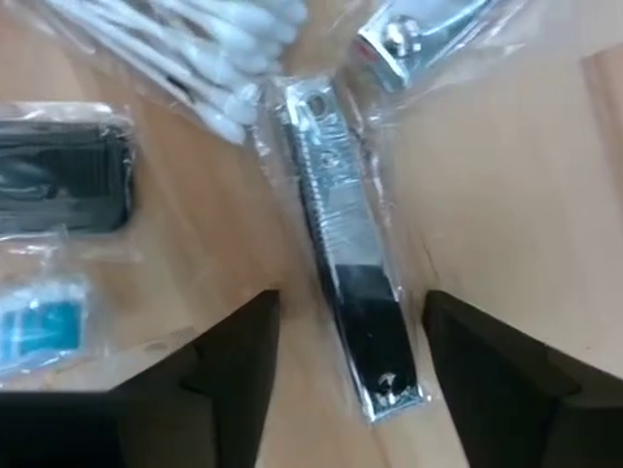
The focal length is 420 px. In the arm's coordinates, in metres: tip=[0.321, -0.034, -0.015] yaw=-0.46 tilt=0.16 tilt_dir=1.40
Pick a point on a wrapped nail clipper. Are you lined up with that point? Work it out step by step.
Wrapped nail clipper: pixel (347, 278)
Going straight down, the gripper lands at: (354, 307)
Error right in the picture ≈ -0.002 m
Error up in the picture ≈ 0.010 m
Picture right, in the arm's axes = (cos(yaw), sin(yaw)) = (cos(-0.46), sin(-0.46)) = (0.896, -0.444)
Picture up, in the arm's axes = (-sin(yaw), cos(yaw)) = (0.444, 0.896)
Move = error right · picture right + error up · picture up = -0.002 · (0.896, -0.444) + 0.010 · (0.444, 0.896) = (0.003, 0.010) m
Target = tip + move = (0.321, -0.034) + (0.003, 0.010) = (0.324, -0.024) m
Length of the move = √(0.003² + 0.010²) = 0.010 m
Lined up (within 0.02 m)? 0.010 < 0.02, so yes
